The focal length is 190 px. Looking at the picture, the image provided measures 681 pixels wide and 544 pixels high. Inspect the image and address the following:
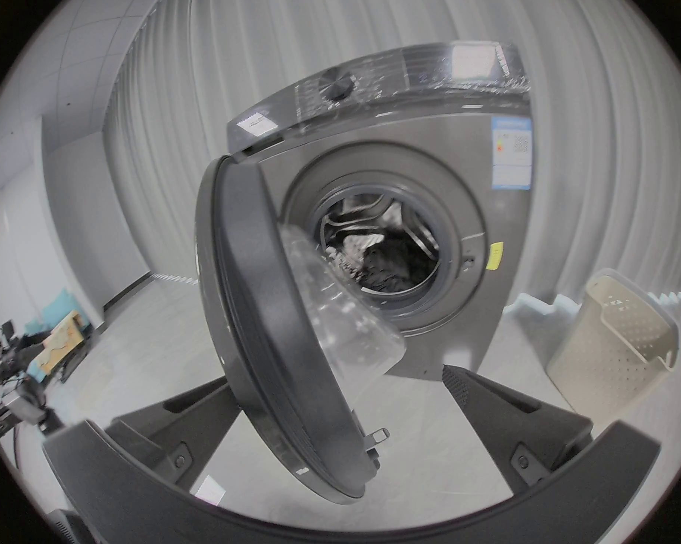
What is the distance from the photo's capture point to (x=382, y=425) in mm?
487

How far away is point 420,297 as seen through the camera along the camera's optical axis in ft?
1.364

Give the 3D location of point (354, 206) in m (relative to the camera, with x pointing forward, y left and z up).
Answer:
(0.640, -0.048, 0.226)

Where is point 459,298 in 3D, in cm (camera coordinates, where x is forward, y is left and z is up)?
(36.9, -25.2, -5.7)

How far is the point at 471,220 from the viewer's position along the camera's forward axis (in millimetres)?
283

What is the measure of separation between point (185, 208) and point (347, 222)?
139.7 cm

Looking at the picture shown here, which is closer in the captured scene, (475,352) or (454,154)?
(454,154)

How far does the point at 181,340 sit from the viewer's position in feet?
3.359

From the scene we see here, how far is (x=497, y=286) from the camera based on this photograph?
0.315 metres

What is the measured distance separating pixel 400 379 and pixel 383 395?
8.3 cm

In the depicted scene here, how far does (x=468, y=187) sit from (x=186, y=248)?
205.6cm

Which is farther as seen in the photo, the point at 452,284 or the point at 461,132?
the point at 452,284

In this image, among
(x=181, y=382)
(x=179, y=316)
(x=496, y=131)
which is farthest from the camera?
(x=179, y=316)

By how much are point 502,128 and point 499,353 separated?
2.425ft

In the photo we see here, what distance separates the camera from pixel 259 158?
1.188ft

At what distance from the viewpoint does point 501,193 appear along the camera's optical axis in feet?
0.770

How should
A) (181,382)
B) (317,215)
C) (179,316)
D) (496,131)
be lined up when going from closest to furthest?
(496,131), (317,215), (181,382), (179,316)

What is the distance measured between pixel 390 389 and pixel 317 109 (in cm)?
77.7

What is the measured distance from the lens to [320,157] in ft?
1.052

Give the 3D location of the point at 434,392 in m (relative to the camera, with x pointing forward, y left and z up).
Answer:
(0.532, -0.306, -0.400)

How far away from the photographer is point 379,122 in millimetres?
250

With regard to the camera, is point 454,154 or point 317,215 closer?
point 454,154

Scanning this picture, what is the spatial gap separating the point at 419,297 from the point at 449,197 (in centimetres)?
23.0
